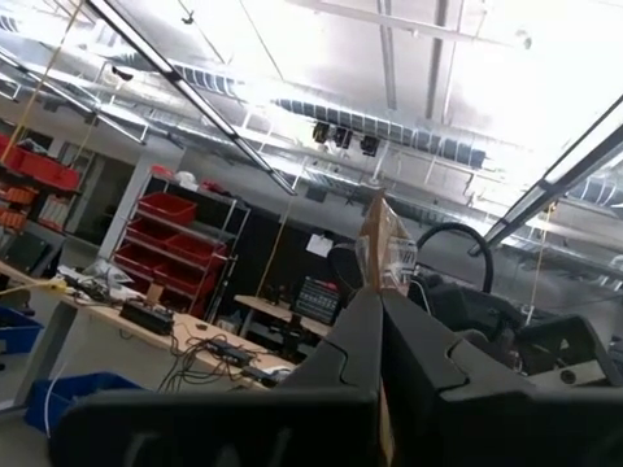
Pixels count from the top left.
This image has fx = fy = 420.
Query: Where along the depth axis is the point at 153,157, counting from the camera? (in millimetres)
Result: The z-distance from the camera to the point at 153,157 is 5586 millimetres.
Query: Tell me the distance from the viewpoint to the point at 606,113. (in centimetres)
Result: The point at 606,113 appears at a camera distance of 169.0 centimetres.
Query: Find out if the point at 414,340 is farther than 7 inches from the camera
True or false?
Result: false
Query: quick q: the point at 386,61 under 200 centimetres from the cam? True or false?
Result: false
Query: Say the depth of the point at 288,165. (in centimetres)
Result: The z-distance from the camera to the point at 288,165 is 526.6 centimetres.
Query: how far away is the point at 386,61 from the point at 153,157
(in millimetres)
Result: The distance separating the point at 153,157 and the point at 386,61 is roughly 3484 millimetres.
